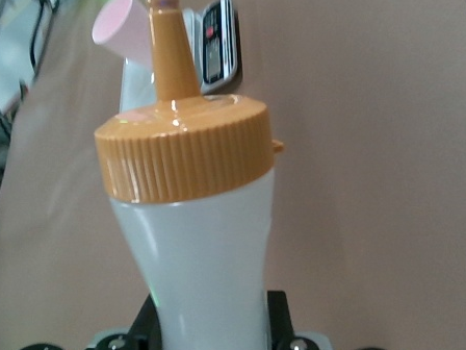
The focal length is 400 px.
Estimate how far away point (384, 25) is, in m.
0.399
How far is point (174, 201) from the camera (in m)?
0.093
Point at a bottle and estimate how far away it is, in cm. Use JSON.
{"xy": [187, 159], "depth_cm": 9.1}
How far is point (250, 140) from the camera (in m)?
0.096
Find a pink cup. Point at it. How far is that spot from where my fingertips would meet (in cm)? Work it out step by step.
Where the fingertips would meet: at (220, 313), depth: about 16.4 cm
Pink cup: at (121, 28), depth: about 48.1 cm
Ahead = object depth - fingertip depth = 48.1 - 16.4 = 31.7 cm
Right of the fingertips: about -14.0 cm
Down from the fingertips: about -22.5 cm
Distance = sqrt(ahead^2 + right^2 + down^2) = sqrt(31.7^2 + (-14.0)^2 + (-22.5)^2) = 41.3 cm
